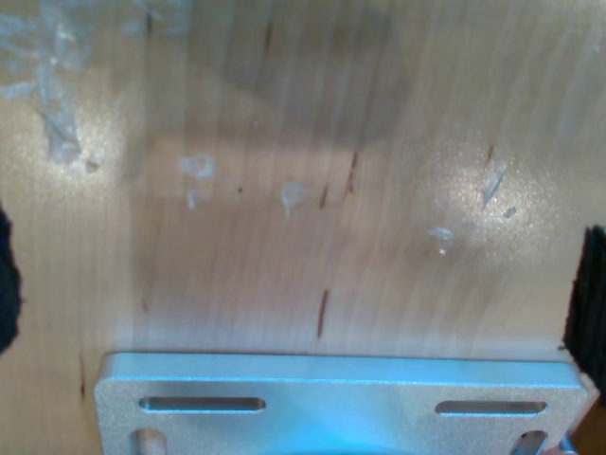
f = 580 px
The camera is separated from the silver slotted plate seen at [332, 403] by 5.4 inches.
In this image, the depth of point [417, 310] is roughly 5.0 inches.
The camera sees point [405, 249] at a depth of 4.6 inches.
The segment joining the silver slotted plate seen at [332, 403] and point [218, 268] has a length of 1.8 inches.
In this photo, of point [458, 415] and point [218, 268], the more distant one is point [458, 415].
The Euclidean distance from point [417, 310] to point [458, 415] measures 1.4 inches.
